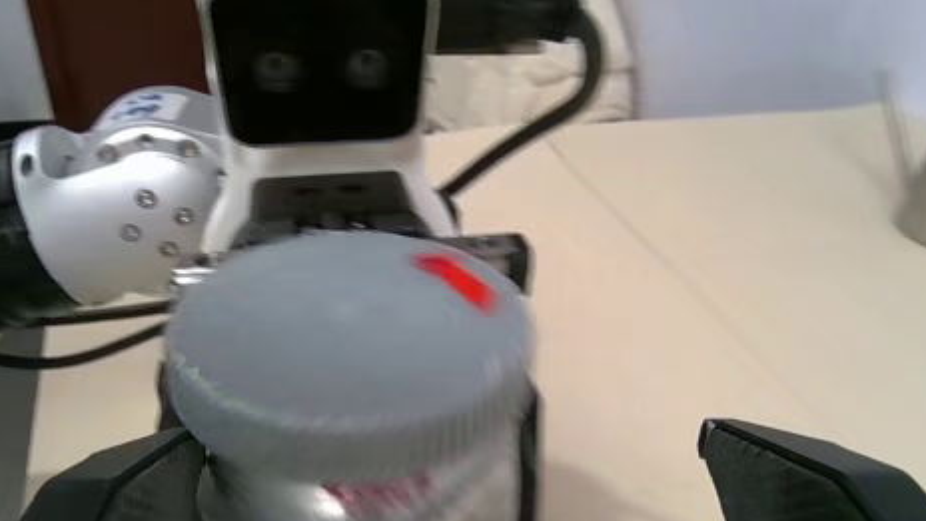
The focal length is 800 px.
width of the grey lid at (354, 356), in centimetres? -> 4.7 cm
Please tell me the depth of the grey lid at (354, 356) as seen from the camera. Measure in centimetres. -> 10.1 cm
